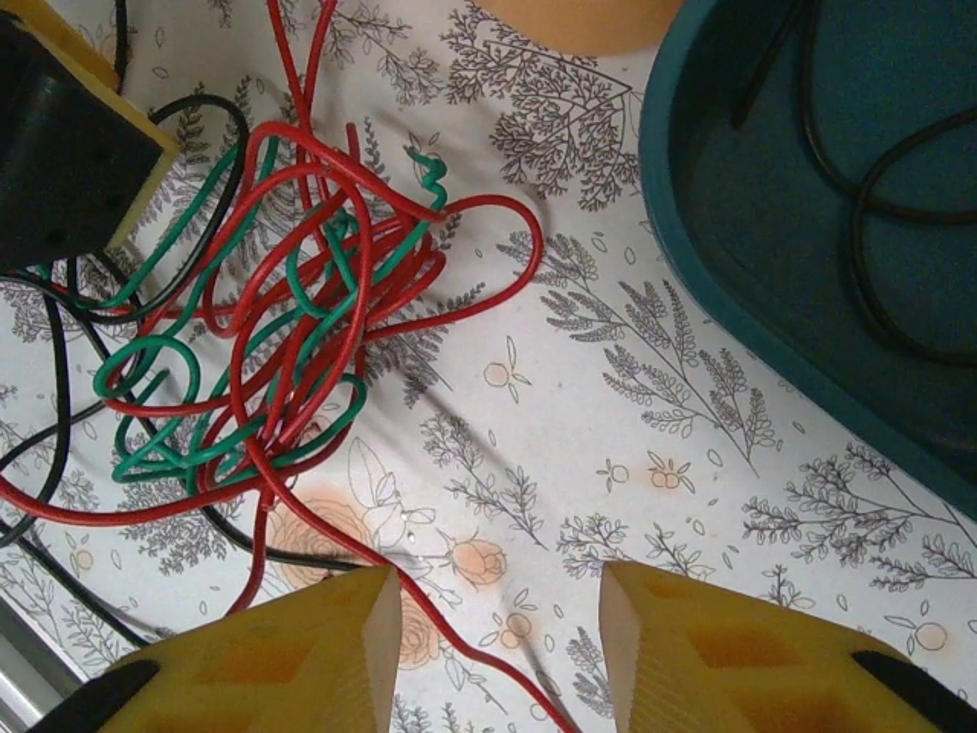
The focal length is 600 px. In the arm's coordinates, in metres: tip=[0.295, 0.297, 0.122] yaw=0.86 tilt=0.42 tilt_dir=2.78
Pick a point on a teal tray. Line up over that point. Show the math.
Teal tray: pixel (751, 225)
Where the gripper would land: (545, 458)
Gap right in the image ≈ 0.064 m
Gap up in the image ≈ 0.072 m
Image right, in the arm's axes = (cos(yaw), sin(yaw)) = (cos(0.86), sin(0.86)) = (0.652, 0.758)
Image up, in the arm's axes = (-sin(yaw), cos(yaw)) = (-0.758, 0.652)
Move = gap right * image right + gap up * image up = 0.064 * (0.652, 0.758) + 0.072 * (-0.758, 0.652) = (-0.013, 0.095) m
Target = tip + move = (0.295, 0.297) + (-0.013, 0.095) = (0.282, 0.392) m
Distance to move = sqrt((-0.013)^2 + 0.095^2) = 0.096 m
Lined up already (within 0.02 m)? 0.096 >= 0.02, so no
